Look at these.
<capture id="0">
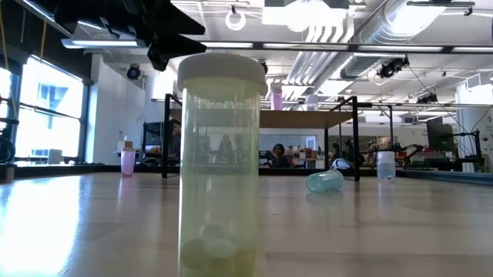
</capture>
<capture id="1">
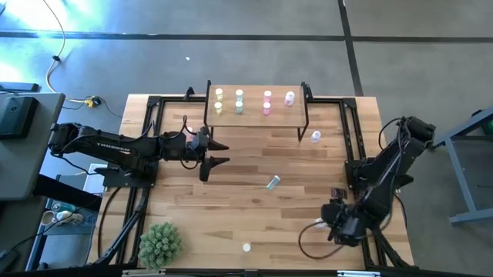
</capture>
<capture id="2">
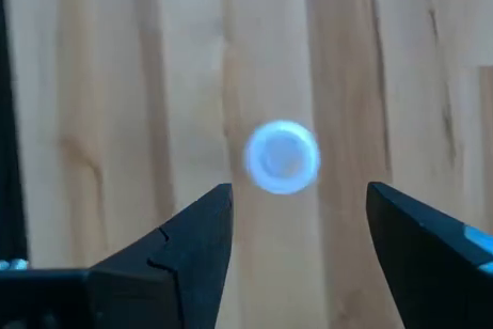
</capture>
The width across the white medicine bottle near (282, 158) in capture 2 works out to 0.05 metres.
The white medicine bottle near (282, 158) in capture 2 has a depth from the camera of 0.21 metres.
